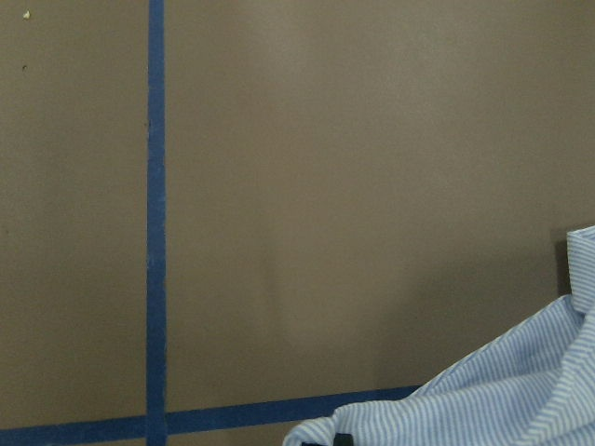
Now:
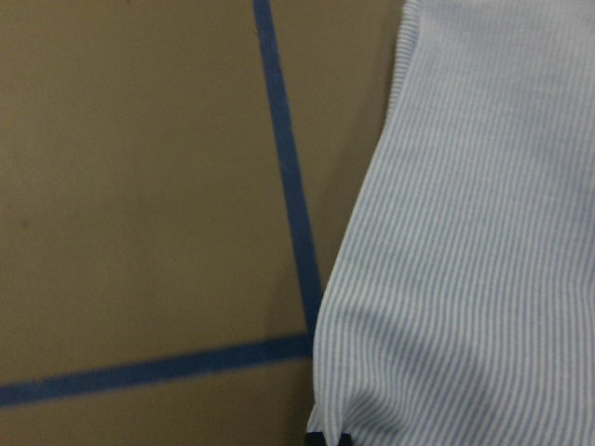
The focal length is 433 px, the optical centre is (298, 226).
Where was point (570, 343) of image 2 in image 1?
out of view
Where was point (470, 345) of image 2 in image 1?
out of view
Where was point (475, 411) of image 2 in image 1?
out of view
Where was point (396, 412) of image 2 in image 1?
out of view
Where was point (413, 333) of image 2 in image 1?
out of view
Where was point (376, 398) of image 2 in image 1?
out of view
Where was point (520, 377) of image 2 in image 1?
out of view
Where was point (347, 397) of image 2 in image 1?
out of view
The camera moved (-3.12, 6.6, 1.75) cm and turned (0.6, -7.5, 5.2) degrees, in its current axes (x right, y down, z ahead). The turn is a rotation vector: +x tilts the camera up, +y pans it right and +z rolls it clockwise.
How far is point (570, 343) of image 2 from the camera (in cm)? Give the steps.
In image 1: out of view, so can't triangulate
Estimated depth ≈ 17.6 cm
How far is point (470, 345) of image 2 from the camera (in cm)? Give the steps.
In image 1: out of view, so can't triangulate
Estimated depth ≈ 17.3 cm
